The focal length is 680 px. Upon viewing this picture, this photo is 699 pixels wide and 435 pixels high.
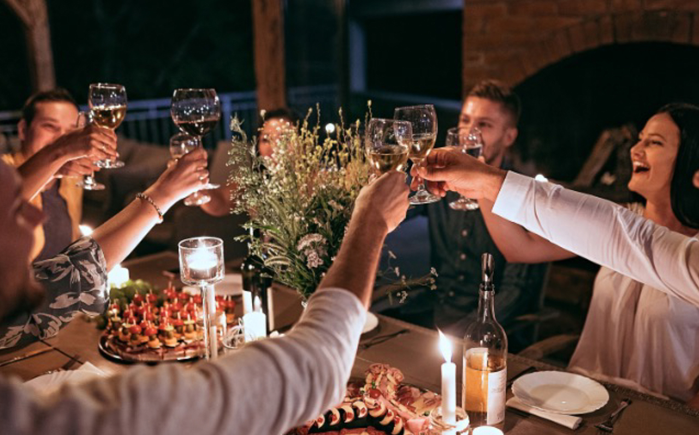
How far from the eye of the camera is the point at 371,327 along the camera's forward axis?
195cm

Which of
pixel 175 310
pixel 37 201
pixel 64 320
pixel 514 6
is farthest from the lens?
pixel 514 6

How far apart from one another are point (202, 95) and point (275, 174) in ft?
1.03

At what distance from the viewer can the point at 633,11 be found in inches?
136

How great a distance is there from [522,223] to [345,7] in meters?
3.97

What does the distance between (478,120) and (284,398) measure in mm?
2027

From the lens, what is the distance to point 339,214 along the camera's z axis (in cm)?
158

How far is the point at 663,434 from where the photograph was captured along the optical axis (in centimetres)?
138

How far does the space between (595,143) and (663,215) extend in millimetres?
2232

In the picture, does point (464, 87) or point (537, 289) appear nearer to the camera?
point (537, 289)

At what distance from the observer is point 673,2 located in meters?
3.31

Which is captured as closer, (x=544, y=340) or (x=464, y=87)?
(x=544, y=340)

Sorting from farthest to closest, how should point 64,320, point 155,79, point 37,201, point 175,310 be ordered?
point 155,79 > point 37,201 > point 175,310 > point 64,320

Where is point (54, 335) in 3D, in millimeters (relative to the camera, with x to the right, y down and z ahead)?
(-762, 306, 1748)

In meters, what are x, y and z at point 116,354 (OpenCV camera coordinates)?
(-0.63, 0.37, 1.82)

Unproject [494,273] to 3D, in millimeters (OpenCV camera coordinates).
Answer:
(561, 216, 2615)

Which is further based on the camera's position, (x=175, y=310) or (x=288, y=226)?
(x=175, y=310)

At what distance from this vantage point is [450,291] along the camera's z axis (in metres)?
2.66

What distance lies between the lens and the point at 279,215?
63.2 inches

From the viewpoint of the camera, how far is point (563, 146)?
437 centimetres

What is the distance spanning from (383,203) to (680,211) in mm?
1352

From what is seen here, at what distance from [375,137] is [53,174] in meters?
1.07

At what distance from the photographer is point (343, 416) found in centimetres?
137
